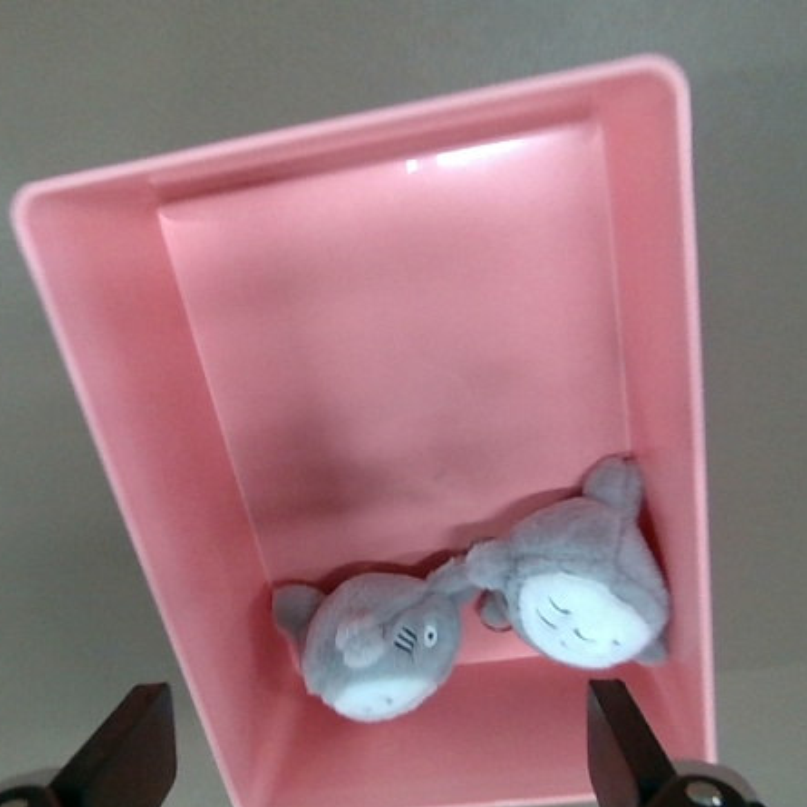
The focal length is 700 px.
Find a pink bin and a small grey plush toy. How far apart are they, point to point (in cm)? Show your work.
Pink bin: pixel (356, 340), depth: about 36.4 cm
Small grey plush toy: pixel (573, 581), depth: about 33.1 cm
Difference in the image plane: about 15.9 cm
Depth difference = 36.4 - 33.1 = 3.3 cm
Distance = sqrt(difference in the image plane^2 + depth difference^2) = sqrt(15.9^2 + 3.3^2) = 16.2 cm
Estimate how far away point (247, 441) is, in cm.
39.0
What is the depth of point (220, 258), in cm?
35.2
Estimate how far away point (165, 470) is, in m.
0.332
